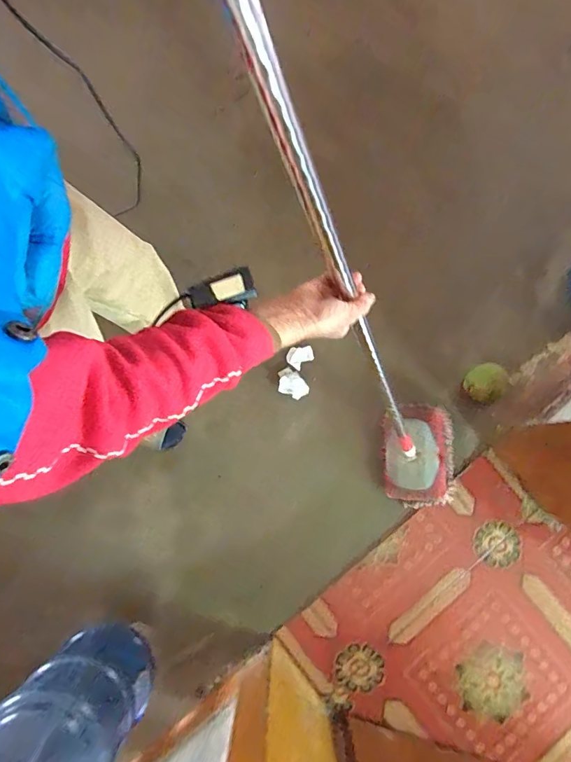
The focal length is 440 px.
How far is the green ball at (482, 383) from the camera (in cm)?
126.6
